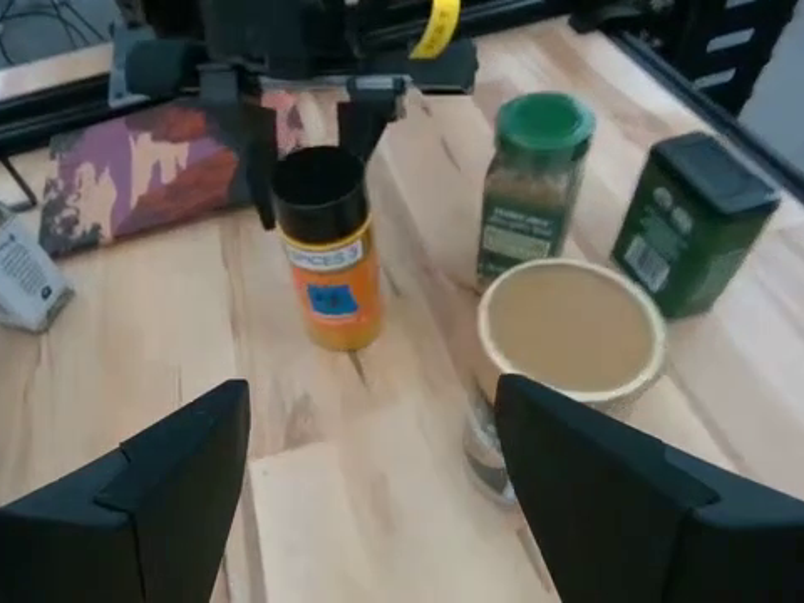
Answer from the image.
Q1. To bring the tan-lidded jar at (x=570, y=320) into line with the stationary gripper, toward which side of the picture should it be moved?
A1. Left.

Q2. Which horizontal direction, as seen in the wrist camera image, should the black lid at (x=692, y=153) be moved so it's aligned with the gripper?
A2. Left.

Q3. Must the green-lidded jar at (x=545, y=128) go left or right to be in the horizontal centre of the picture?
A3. Left.

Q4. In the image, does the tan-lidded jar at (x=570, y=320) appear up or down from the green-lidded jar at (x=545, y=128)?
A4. Down.

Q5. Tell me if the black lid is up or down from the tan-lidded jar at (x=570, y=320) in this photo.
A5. Up.

